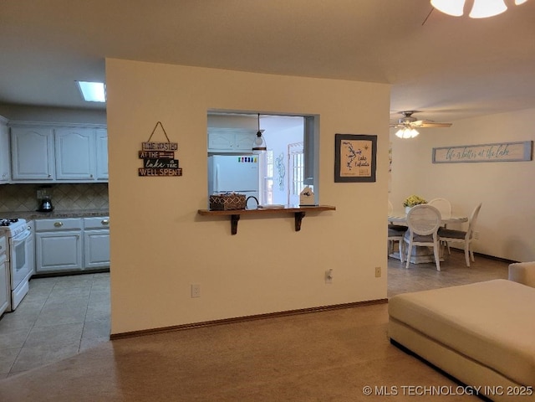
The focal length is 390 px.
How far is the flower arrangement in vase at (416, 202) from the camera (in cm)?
599.2
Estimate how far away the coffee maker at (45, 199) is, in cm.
558.2
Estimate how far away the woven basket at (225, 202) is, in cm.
339.3
